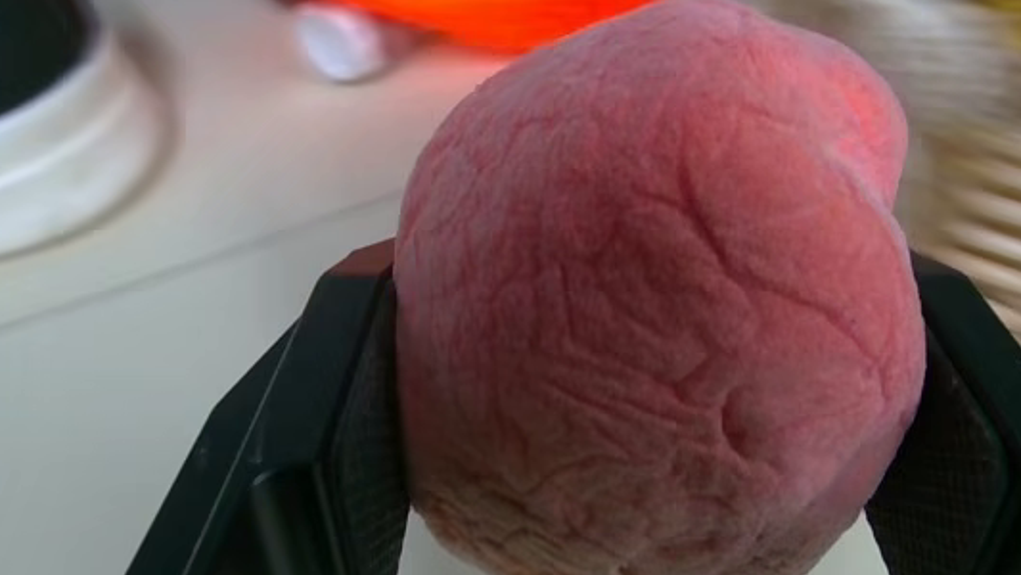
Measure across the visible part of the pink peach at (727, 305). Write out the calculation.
Real size ≈ 4.7 cm
Edge pixels: (397, 335), (916, 289)
Size in pixels = sqrt((916 - 397)^2 + (335 - 289)^2) = 521 px
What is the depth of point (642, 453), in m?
0.062
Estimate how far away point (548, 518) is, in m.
0.067
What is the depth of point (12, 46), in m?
0.202
